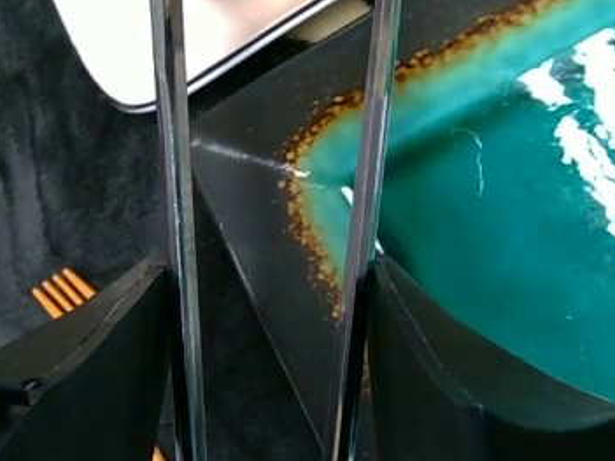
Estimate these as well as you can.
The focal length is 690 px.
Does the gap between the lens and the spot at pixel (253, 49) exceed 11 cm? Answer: yep
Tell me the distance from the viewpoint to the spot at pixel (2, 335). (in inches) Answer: 10.6 in
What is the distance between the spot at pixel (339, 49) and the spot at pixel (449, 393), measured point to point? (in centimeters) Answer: 16.4 cm
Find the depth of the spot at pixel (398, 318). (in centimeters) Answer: 10.6 cm
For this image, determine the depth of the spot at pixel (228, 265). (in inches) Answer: 9.5 in
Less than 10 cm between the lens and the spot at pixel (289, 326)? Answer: nope
